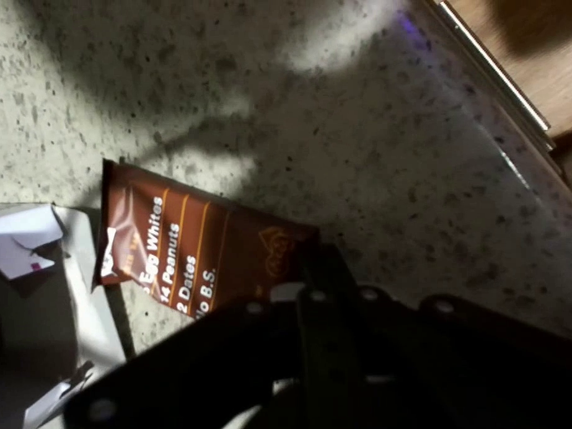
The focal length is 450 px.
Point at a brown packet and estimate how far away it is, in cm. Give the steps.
Pixel: (205, 250)
Endpoints: (174, 308), (212, 194)
Size in pixels = √((212 − 174)² + (308 − 194)²) = 120 px
Physical size ≈ 5.2 cm
Depth = focal length × physical size / size in pixels = 450 × 5.2 / 120 = 19.5 cm
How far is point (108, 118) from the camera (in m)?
0.227
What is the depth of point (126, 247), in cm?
20.3
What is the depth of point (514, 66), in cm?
86.0
